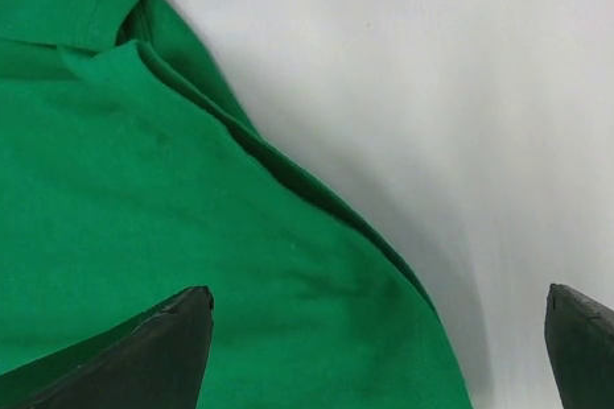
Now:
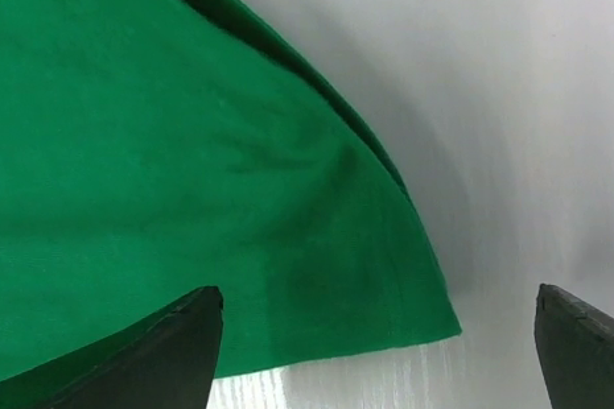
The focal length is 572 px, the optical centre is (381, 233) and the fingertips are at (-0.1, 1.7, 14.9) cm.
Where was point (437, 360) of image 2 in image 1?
out of view
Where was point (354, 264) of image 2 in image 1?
[394, 369]
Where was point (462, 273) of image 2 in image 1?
[480, 377]
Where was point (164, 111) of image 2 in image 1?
[247, 252]
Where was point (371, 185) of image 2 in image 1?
[409, 307]
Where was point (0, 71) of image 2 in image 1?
[121, 221]
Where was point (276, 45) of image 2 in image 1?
[339, 209]
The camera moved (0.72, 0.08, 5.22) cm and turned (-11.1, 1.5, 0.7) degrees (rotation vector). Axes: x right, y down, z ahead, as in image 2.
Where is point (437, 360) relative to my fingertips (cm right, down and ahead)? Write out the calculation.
In image 1: out of view, so can't triangulate
Depth: about 16.7 cm
Right of the camera = (x - centre x) * depth / focal length = (437 - 381) * 16.7 / 572 = 1.6 cm
Down from the camera = (y - centre y) * depth / focal length = (360 - 233) * 16.7 / 572 = 3.7 cm
Offset = (right, down, depth) - fingertips = (1.6, 3.7, 16.7) - (-0.1, 1.7, 14.9) = (1.7, 2.0, 1.8) cm
Would the fingertips close on that exact spot? no
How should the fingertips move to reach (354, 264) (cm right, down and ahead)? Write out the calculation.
In image 1: (394, 369)
Lens distortion: small
Without the rotation = (394, 369) rotated by (11.1, -1.5, -0.7) degrees = (380, 256)
Disparity in x = 380 - 354 = 26 px
Pixels from centre = 380 - 381 = -1 px
Depth = (focal length * move right - pixels from centre * move ahead) / disparity = (572 * 0.72 - (-1) * 5.22) / 26 = (411.84 - (-5.22)) / 26 = 417.06 / 26 = 16.0 cm
Right of the camera = (x - centre x) * depth / focal length = (354 - 381) * 16.0 / 572 = -0.8 cm
Down from the camera = (y - centre y) * depth / focal length = (264 - 233) * 16.0 / 572 = 0.9 cm
Offset = (right, down, depth) - fingertips = (-0.8, 0.9, 16.0) - (-0.1, 1.7, 14.9) = (-0.7, -0.8, 1.1) cm
Would the fingertips close on that exact spot? maybe
